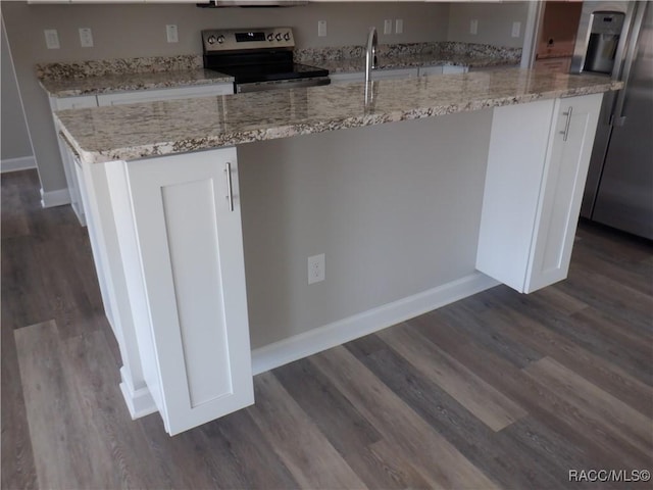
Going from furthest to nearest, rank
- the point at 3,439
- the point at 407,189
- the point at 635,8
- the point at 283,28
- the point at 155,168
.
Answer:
the point at 283,28
the point at 635,8
the point at 407,189
the point at 3,439
the point at 155,168

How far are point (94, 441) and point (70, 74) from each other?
261 centimetres

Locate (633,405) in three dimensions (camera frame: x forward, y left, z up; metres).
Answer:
(1.93, -1.14, -0.60)

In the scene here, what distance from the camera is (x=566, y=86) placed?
2039 millimetres

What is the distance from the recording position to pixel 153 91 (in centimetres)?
324

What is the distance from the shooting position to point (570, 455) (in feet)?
5.64

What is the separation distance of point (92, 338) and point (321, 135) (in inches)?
55.1

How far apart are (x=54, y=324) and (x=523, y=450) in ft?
6.85

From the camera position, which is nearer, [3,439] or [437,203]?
[3,439]

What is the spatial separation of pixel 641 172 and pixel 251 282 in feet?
8.49

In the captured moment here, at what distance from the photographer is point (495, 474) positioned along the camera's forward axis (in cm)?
165

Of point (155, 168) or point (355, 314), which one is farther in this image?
point (355, 314)

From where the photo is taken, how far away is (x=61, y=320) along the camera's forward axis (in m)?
2.49

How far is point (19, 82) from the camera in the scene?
3371 mm

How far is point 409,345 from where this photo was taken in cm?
227

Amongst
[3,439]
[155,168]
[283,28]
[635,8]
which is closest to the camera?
[155,168]

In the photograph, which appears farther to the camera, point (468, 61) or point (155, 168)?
point (468, 61)

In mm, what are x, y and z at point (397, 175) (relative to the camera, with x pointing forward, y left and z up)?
(2135, -290, 286)

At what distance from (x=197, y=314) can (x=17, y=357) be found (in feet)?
4.05

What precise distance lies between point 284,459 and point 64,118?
1237 millimetres

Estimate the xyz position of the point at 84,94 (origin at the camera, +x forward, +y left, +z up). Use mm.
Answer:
(3062, 1421, 882)

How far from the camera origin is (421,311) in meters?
2.50

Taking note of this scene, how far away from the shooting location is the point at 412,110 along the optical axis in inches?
62.9
